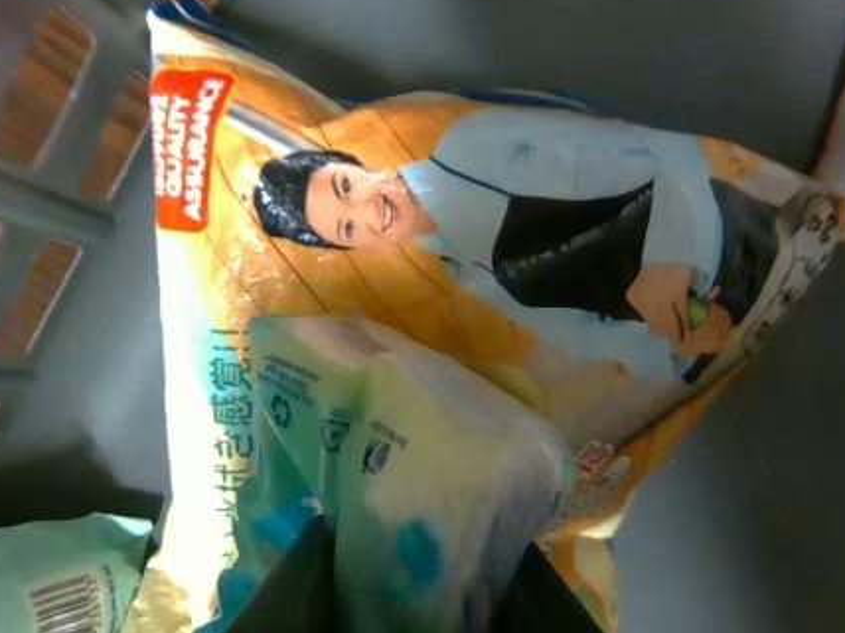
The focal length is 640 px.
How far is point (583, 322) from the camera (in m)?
0.113
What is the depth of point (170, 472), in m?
0.147
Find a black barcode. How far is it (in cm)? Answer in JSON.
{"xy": [66, 600], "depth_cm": 12.7}
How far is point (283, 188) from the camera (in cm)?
11.7
